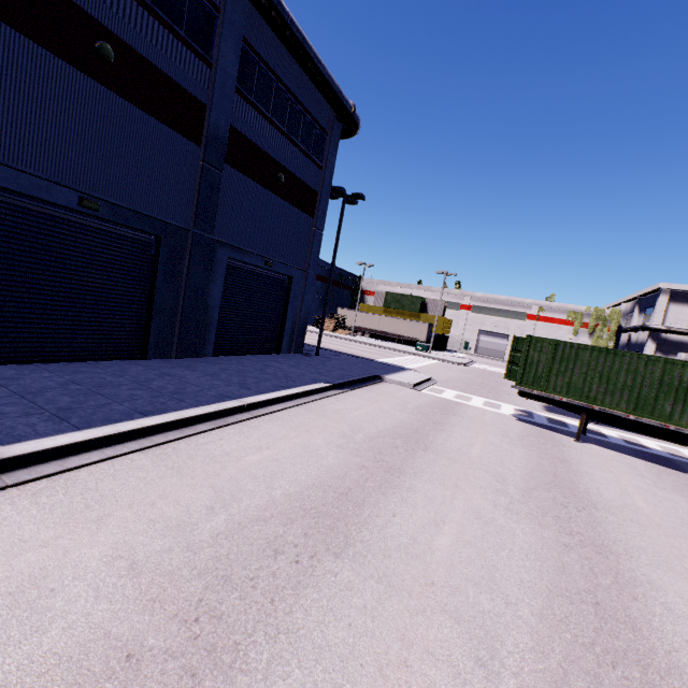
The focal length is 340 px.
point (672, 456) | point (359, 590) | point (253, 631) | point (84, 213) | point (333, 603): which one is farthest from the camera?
point (672, 456)

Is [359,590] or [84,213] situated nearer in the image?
[359,590]

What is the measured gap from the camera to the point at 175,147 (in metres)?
11.8

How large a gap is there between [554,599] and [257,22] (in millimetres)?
19636

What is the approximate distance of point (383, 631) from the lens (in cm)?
355

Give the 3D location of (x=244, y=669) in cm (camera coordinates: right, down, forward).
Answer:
(-85, 279, 295)

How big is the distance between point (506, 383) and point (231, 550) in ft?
90.5

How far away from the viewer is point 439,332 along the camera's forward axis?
54.4 metres

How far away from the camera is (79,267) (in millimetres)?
10281

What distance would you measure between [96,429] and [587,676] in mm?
7663

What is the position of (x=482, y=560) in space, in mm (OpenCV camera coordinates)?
(1998, 3134, 4977)

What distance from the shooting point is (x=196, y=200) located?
12.8 meters

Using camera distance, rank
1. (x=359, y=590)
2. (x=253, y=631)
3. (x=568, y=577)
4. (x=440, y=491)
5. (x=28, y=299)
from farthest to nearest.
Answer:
(x=28, y=299), (x=440, y=491), (x=568, y=577), (x=359, y=590), (x=253, y=631)

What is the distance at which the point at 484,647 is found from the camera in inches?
141

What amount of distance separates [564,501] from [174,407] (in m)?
9.00

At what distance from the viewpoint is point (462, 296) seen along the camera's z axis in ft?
207

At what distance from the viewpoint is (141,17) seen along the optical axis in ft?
33.2

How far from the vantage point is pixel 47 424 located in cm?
612

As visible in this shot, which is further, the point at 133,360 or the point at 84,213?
the point at 133,360

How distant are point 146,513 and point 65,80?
36.1 ft

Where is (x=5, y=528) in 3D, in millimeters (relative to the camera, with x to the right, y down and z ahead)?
(-3918, 2136, 3986)

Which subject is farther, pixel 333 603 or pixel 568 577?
pixel 568 577

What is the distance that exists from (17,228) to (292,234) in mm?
11476
